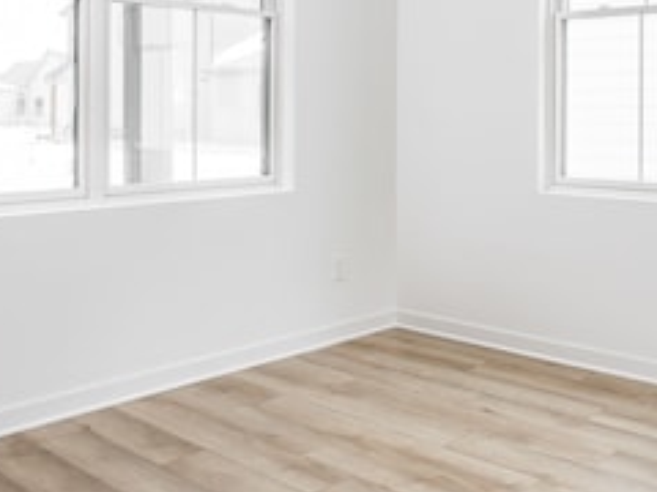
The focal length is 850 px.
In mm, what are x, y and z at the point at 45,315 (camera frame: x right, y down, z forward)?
(-1055, 241, 3497)

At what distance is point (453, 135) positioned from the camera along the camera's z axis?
441 centimetres

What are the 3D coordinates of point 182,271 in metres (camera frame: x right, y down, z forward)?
(-0.62, 0.09, 3.90)

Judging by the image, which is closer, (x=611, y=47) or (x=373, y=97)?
(x=611, y=47)

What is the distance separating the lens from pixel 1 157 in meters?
3.42

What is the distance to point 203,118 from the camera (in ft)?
13.1

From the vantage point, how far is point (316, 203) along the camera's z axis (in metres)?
4.38

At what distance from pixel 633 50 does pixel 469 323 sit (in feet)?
5.39

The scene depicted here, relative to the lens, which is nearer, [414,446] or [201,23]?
[414,446]

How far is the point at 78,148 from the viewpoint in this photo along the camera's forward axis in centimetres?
361

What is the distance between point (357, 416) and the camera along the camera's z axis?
3465mm

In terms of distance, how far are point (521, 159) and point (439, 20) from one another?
2.94 feet

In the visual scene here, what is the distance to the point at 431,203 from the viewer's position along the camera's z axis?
458cm

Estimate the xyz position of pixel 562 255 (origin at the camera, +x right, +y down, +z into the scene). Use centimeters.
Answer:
(113, 4, 401)

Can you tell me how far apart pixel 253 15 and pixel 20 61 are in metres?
1.13

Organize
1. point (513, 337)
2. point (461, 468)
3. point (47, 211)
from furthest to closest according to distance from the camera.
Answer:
1. point (513, 337)
2. point (47, 211)
3. point (461, 468)

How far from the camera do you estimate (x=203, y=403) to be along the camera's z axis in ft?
12.1

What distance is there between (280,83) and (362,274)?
3.73 ft

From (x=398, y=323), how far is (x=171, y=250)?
1515 mm

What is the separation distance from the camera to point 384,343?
4.50m

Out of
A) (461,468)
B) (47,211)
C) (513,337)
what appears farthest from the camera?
(513,337)

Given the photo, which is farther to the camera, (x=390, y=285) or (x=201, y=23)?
(x=390, y=285)

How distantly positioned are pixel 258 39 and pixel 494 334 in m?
1.90
